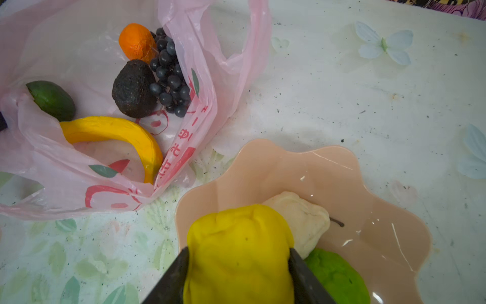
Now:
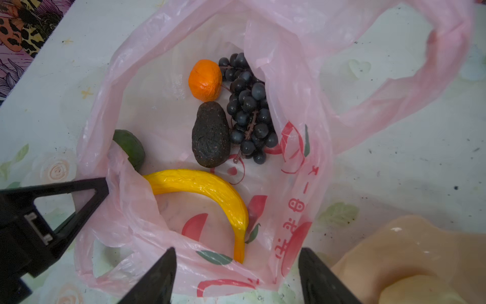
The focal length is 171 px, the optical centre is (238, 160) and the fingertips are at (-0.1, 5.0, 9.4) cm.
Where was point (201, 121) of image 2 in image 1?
[123, 72]
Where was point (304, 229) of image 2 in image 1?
[187, 153]
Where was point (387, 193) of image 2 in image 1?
[286, 144]
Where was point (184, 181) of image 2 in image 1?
[103, 125]
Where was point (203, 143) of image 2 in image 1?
[120, 89]
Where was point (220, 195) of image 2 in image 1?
[134, 137]
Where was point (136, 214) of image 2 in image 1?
[35, 132]
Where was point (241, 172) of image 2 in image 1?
[164, 125]
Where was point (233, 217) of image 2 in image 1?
[143, 156]
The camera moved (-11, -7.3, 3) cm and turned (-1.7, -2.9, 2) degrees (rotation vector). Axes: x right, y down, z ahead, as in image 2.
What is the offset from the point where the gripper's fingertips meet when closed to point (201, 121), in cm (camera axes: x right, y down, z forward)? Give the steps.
In image 1: (123, 72)
Lens distortion: small
Corrected for the turn = (123, 72) rotated by (1.7, 2.9, -2) degrees = (131, 72)
Disparity in x = 131 - 201 = -70 px
Pixels from centre = 131 - 238 = -107 px
Depth = (focal length · move right - pixels from centre · move ahead) / disparity = (171 · (-11) - (-107) · 3) / (-70) = (-1881 - (-321)) / (-70) = -1560 / (-70) = 22.3 cm
Right of the camera ≈ -4.8 cm
Down from the camera ≈ -4.9 cm
From the fingertips = (right, down, depth) - fingertips = (-4.8, -4.9, 22.3) - (-0.1, 5.0, 9.4) = (-4.7, -9.9, 12.9) cm
Would closing now pinch that exact spot? no
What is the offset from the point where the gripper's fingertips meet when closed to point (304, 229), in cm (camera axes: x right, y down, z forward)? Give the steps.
In image 1: (187, 153)
Lens distortion: small
Corrected for the turn = (187, 153) rotated by (1.7, 2.9, -2) degrees = (196, 150)
Disparity in x = 196 - 304 = -108 px
Pixels from centre = 196 - 238 = -42 px
Depth = (focal length · move right - pixels from centre · move ahead) / disparity = (171 · (-11) - (-42) · 3) / (-108) = (-1881 - (-126)) / (-108) = -1755 / (-108) = 16.2 cm
Right of the camera ≈ 6.3 cm
Down from the camera ≈ 6.1 cm
From the fingertips = (right, down, depth) - fingertips = (6.3, 6.1, 16.2) - (-0.1, 5.0, 9.4) = (6.4, 1.1, 6.8) cm
Would closing now pinch that exact spot? no
